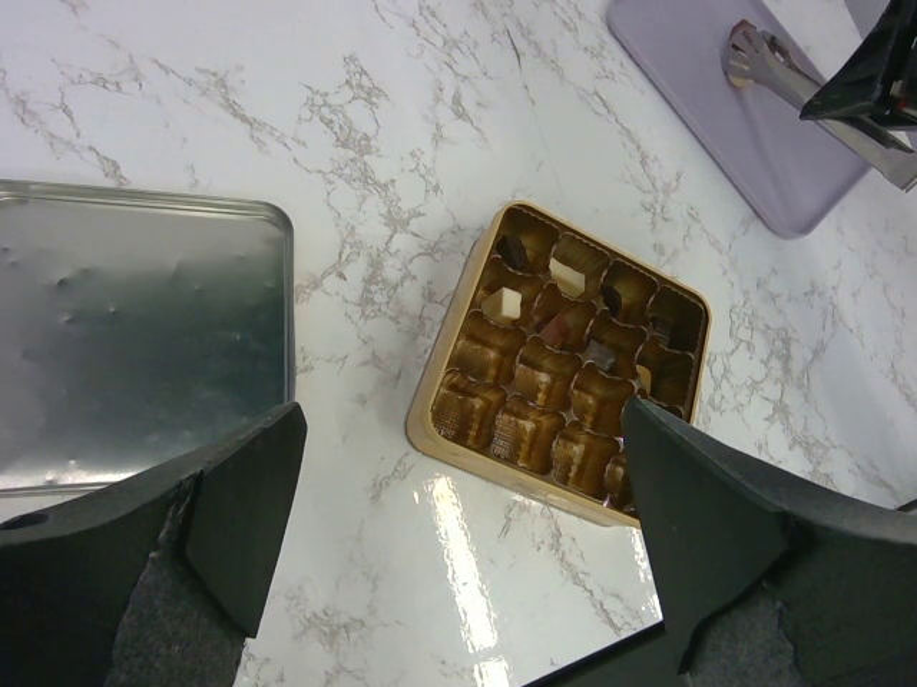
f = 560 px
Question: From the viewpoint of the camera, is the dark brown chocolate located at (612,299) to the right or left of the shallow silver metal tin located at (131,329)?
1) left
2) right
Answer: 2) right

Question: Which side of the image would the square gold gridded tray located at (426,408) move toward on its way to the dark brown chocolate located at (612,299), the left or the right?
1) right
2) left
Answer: 1) right

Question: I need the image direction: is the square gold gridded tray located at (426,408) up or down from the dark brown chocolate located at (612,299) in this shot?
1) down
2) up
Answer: 1) down

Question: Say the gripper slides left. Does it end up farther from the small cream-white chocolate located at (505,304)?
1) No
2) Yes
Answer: 2) Yes

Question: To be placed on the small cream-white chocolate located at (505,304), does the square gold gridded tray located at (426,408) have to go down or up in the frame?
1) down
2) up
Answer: 2) up

